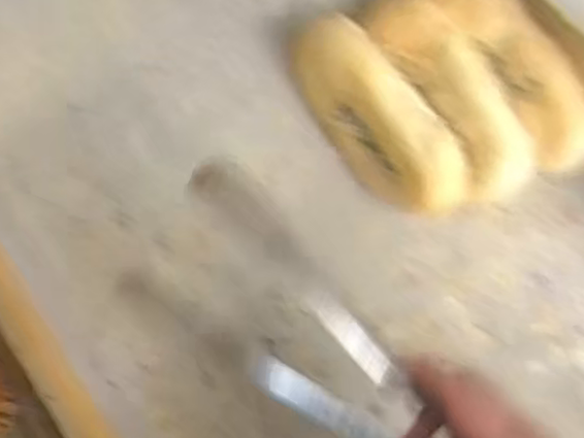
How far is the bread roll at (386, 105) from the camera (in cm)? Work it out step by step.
Opposite edges: (296, 29), (453, 211)
Actual size ≈ 15.8 cm
Size in the image = √((453 − 296)² + (211 − 29)²) = 240 px
Focal length ≈ 680 px
Distance from the camera = focal length × actual size ÷ size in the image = 680 × 15.8 ÷ 240 = 44.8 cm
